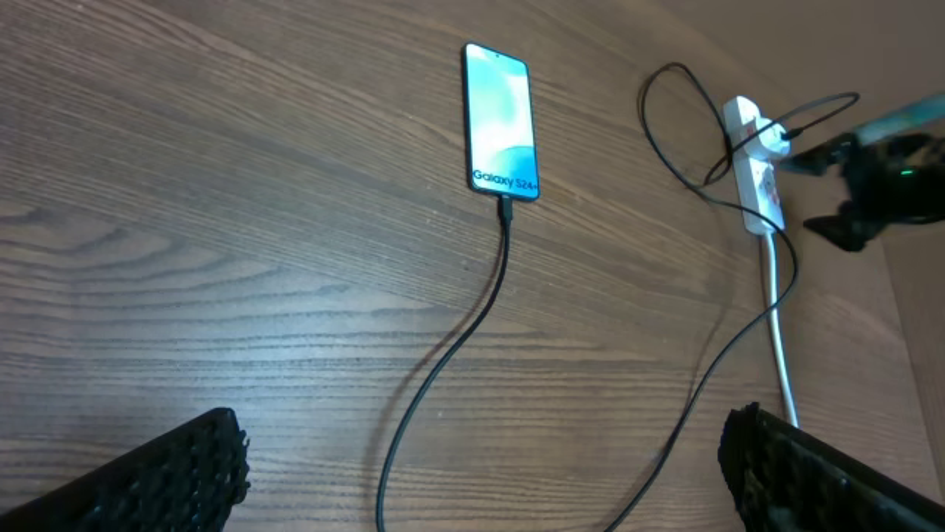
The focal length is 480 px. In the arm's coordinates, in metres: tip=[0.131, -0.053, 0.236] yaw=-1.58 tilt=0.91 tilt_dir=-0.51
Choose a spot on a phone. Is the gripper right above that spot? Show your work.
Phone: at (499, 130)
Where the gripper would land: (259, 422)
Offset right in the picture: about 0.177 m
Offset up in the picture: about 0.267 m
Picture right, in the arm's axes = (cos(yaw), sin(yaw)) = (cos(-1.58), sin(-1.58)) = (-0.009, -1.000)
Picture up, in the arm's axes = (-sin(yaw), cos(yaw)) = (1.000, -0.009)
Move = offset right * picture right + offset up * picture up = 0.177 * (-0.009, -1.000) + 0.267 * (1.000, -0.009) = (0.265, -0.179) m
Goal = tip + move = (0.131, -0.053) + (0.265, -0.179) = (0.396, -0.232) m
Distance to move = sqrt(0.265^2 + (-0.179)^2) = 0.320 m
Lined up (within 0.02 m)? 0.320 >= 0.02, so no
